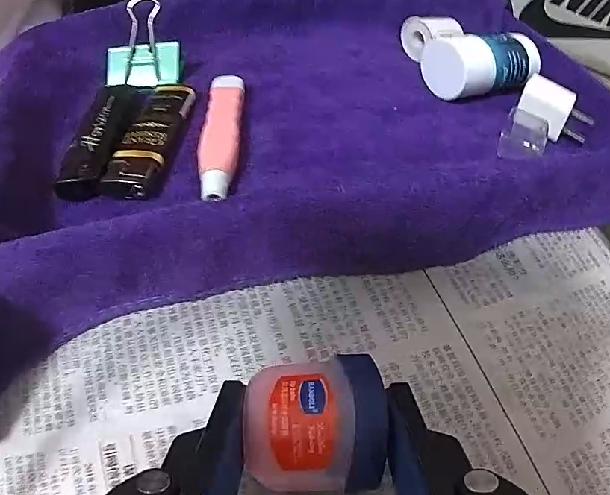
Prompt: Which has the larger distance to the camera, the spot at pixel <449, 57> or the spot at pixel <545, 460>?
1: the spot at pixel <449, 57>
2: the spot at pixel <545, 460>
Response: 1

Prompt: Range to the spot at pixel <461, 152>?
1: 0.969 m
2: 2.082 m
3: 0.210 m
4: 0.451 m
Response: 3

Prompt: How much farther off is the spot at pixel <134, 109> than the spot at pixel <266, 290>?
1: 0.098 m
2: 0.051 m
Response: 2

